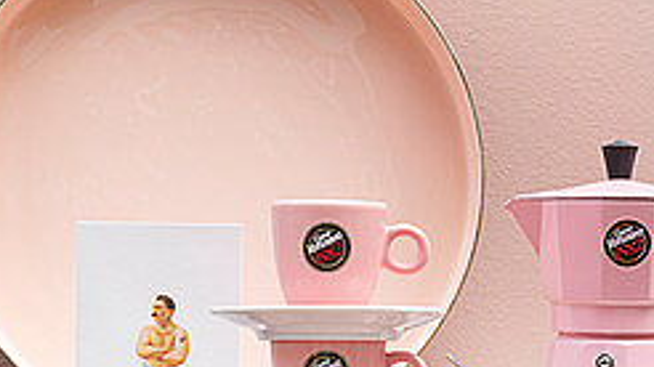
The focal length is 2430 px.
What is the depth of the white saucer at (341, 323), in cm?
161.7
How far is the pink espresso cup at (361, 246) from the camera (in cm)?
165.0
